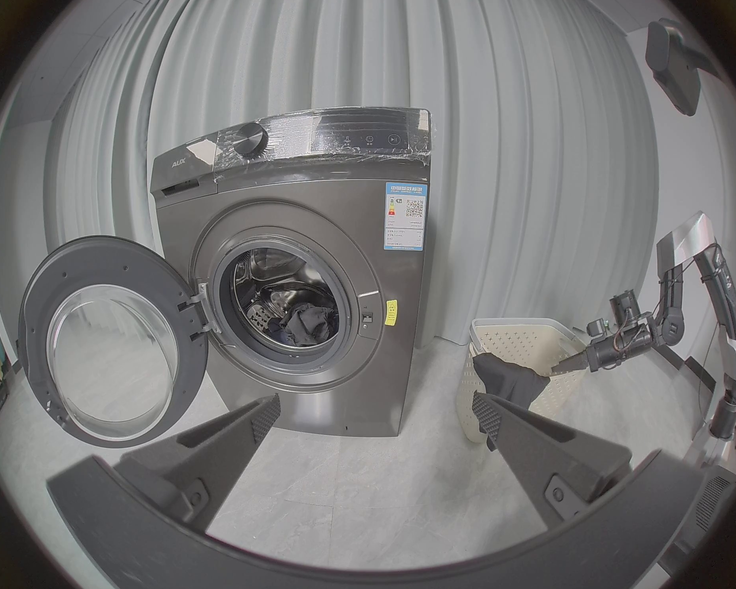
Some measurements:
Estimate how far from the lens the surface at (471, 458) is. 49.4 cm from the camera.
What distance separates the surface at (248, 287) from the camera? Somewhere near 64.9 cm.
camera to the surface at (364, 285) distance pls Roughly 37.8 cm.
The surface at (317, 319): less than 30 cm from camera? No
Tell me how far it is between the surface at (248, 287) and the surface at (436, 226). The distance is about 73.6 cm.
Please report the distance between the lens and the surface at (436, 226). Around 77.4 cm.
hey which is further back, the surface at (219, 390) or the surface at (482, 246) That's the surface at (482, 246).
